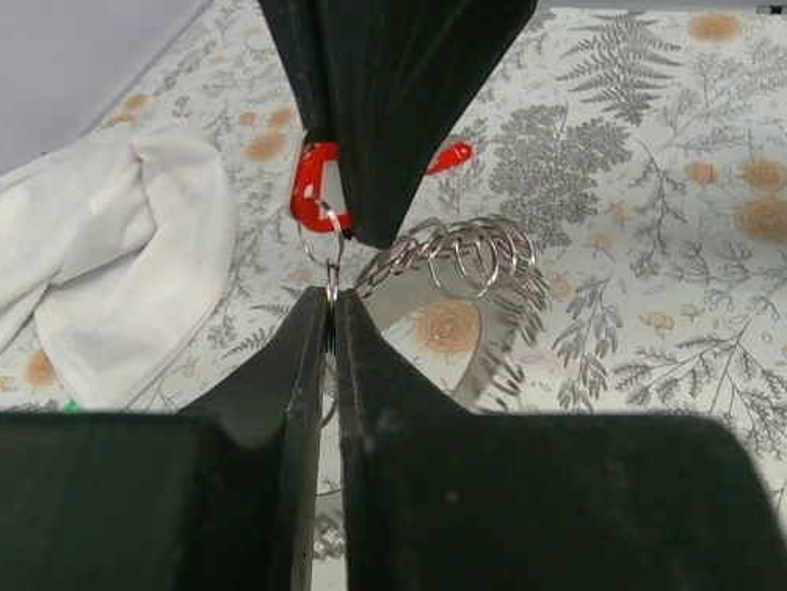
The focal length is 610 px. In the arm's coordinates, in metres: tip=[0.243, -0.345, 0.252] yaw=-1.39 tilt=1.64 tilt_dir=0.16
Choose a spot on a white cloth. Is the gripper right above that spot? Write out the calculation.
White cloth: at (105, 239)
Spot straight below the gripper: (446, 564)
Offset right in the image ~ -0.245 m
Offset up in the image ~ 0.248 m
Image right, in the arm's axes = (cos(yaw), sin(yaw)) = (cos(-1.39), sin(-1.39)) = (0.180, -0.984)
Image up, in the arm's axes = (-sin(yaw), cos(yaw)) = (0.984, 0.180)
Move = offset right * image right + offset up * image up = -0.245 * (0.180, -0.984) + 0.248 * (0.984, 0.180) = (0.200, 0.286) m
New position = tip + move = (0.243, -0.345) + (0.200, 0.286) = (0.443, -0.059) m
Length of the move = sqrt(0.200**2 + 0.286**2) = 0.349 m
Lined up (within 0.02 m)? 0.349 >= 0.02, so no
